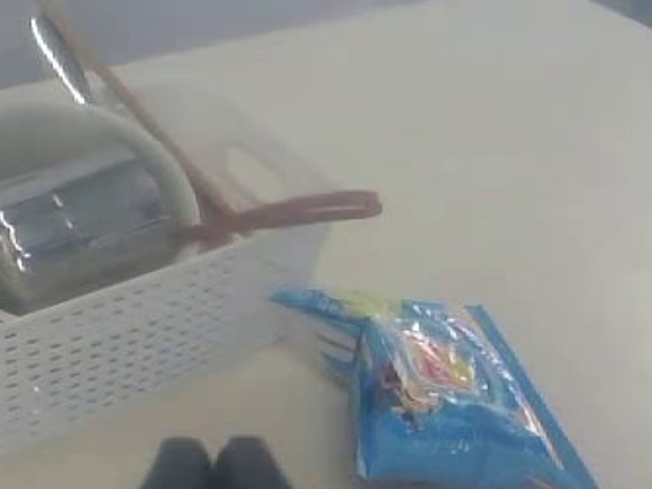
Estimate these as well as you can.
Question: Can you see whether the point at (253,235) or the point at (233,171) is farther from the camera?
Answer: The point at (233,171)

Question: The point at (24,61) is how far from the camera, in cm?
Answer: ~92.9 centimeters

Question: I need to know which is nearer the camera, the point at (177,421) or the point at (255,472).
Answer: The point at (255,472)

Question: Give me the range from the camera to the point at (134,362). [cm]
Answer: ~43.9 centimeters

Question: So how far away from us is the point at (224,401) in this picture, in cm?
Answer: ~48.2 centimeters

